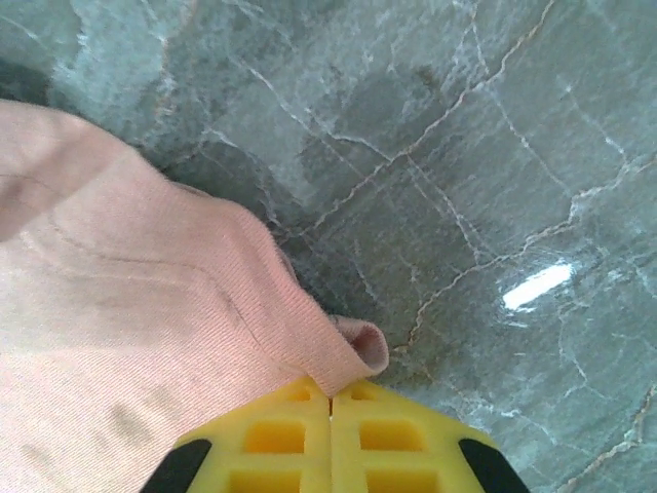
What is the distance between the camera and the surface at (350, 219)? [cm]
8.7 centimetres

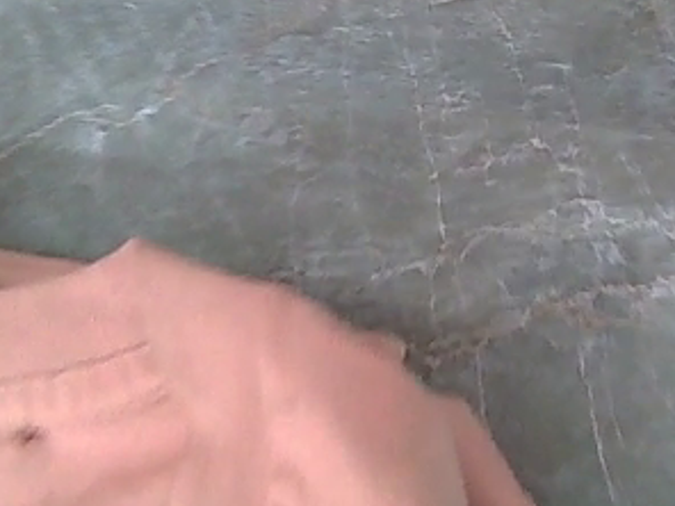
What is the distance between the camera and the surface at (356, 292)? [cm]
19.2 centimetres

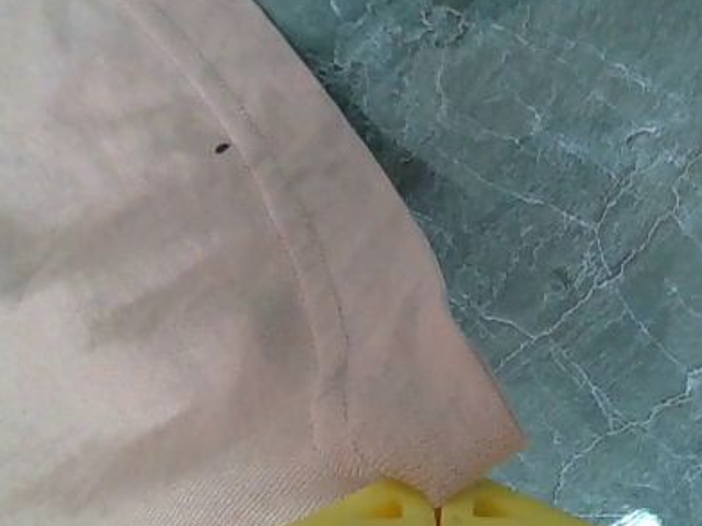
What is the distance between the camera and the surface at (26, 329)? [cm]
20.2 centimetres

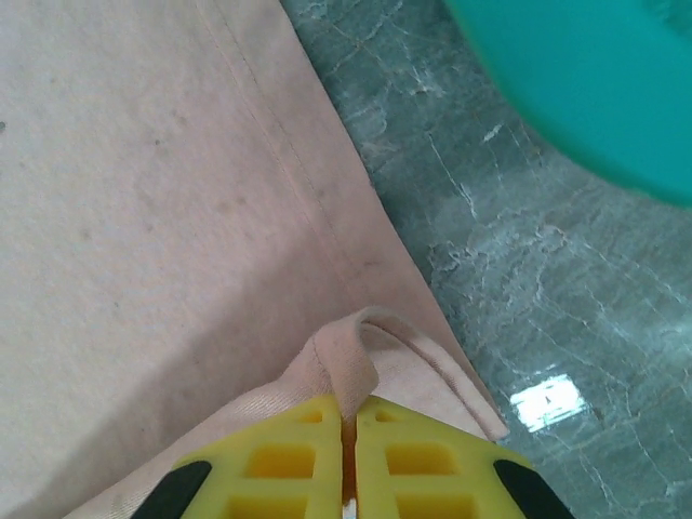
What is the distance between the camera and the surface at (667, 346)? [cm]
14.4 centimetres

